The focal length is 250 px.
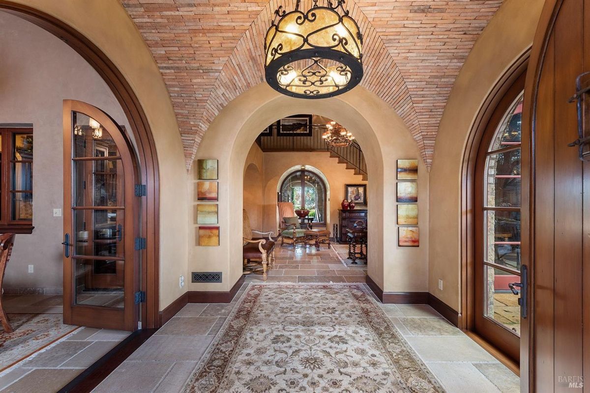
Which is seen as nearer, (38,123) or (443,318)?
(443,318)

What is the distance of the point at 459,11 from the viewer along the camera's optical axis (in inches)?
89.7

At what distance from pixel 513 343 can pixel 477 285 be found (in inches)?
24.2

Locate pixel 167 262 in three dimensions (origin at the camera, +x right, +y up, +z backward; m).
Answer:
(-1.58, -0.82, -3.05)

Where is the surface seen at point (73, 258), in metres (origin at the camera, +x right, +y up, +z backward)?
(-2.47, -0.69, -2.75)

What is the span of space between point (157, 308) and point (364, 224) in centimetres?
520

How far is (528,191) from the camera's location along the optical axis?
1245 millimetres

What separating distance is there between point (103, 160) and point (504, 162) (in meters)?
4.32

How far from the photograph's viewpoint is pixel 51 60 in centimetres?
362

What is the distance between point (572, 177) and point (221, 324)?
3.17m

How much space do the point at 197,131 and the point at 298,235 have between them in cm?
458

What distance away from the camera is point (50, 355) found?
228 cm

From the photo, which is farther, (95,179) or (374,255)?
(374,255)

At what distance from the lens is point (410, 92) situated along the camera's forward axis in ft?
9.81

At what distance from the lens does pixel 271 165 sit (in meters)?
9.41

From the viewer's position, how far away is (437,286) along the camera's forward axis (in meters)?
3.27

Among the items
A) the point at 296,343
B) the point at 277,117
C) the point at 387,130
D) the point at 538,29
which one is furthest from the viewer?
the point at 277,117

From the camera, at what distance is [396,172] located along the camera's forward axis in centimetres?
358

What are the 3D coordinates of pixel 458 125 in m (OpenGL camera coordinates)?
(1.90, 0.83, -2.87)

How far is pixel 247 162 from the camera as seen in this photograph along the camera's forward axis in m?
7.36

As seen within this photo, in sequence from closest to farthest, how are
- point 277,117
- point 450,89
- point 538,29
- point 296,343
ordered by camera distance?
point 538,29, point 296,343, point 450,89, point 277,117

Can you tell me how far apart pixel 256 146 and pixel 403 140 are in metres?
5.61

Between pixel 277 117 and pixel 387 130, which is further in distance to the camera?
pixel 277 117
